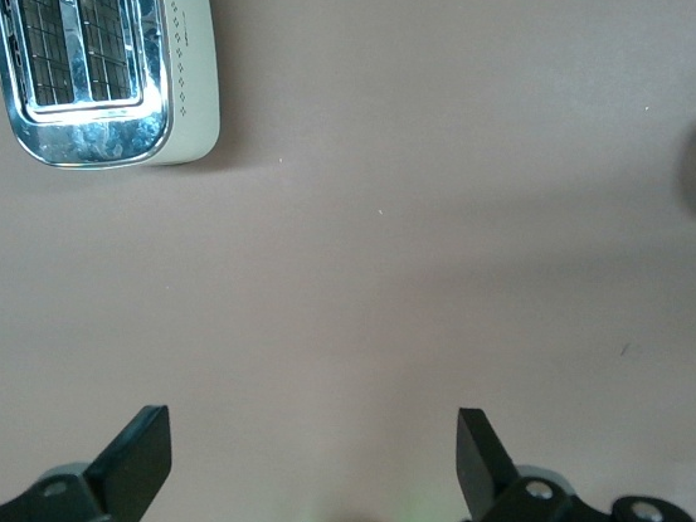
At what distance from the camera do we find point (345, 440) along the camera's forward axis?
0.684 m

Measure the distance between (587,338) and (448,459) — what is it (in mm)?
250

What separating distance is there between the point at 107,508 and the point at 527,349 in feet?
1.998

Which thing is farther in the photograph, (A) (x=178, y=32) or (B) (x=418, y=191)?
(B) (x=418, y=191)

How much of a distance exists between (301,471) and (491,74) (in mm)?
584

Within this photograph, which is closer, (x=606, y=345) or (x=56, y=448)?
(x=606, y=345)

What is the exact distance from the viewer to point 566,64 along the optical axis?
0.568 metres

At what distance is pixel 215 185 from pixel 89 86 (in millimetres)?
202

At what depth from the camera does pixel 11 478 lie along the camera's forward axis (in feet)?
2.344

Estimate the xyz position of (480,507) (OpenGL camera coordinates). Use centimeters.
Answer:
(3.5, -6.5, -12.8)

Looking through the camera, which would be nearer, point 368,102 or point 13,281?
point 368,102

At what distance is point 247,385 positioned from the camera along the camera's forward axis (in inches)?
26.39

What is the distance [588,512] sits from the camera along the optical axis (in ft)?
0.353

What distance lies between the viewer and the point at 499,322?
63.9 cm

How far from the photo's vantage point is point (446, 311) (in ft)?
2.094

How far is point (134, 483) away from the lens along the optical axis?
12.8 cm

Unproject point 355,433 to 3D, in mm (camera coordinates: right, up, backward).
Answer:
(10, -240, -681)

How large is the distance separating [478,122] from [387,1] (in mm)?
177

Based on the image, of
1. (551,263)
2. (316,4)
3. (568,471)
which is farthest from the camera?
(568,471)

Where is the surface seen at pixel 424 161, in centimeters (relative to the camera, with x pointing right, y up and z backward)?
(9.4, 12.2, -59.7)

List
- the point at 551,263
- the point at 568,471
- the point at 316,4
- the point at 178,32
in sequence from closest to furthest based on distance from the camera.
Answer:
the point at 178,32, the point at 316,4, the point at 551,263, the point at 568,471

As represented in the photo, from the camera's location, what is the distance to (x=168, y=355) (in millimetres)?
665

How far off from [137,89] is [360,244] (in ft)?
1.019
